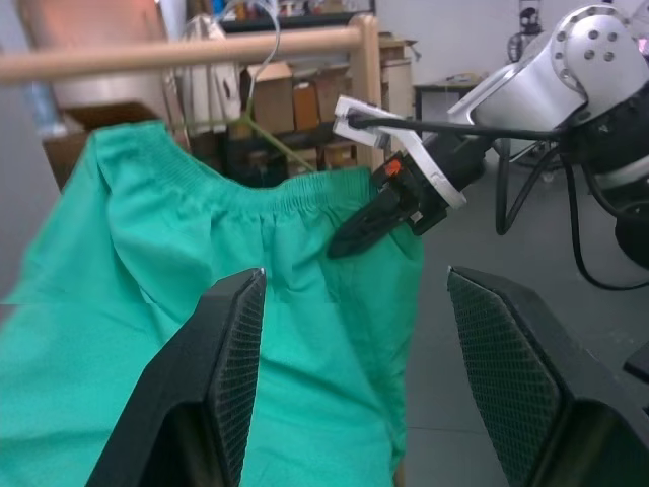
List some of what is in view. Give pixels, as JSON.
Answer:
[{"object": "wire hanger", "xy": [287, 152]}, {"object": "wooden rail", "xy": [183, 52]}]

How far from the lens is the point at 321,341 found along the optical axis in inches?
13.24

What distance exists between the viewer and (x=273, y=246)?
0.34 metres

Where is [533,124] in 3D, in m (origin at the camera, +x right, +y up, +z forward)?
(0.133, 0.077, 0.251)

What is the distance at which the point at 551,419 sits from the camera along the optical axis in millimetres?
63

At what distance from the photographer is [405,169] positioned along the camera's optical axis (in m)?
0.28

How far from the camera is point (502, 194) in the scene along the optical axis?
27.3cm

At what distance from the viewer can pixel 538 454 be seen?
0.07 meters

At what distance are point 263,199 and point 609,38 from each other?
0.851ft

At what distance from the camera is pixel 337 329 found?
1.117 ft

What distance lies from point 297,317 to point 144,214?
14.8 cm

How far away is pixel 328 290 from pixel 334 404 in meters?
0.09

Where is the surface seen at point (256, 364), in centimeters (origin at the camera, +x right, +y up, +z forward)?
(-1.5, -2.7, 9.0)

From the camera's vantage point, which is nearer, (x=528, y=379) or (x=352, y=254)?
(x=528, y=379)

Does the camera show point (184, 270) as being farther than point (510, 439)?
Yes

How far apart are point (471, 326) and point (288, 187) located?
263mm

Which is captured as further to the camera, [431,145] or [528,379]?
[431,145]

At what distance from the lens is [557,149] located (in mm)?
282
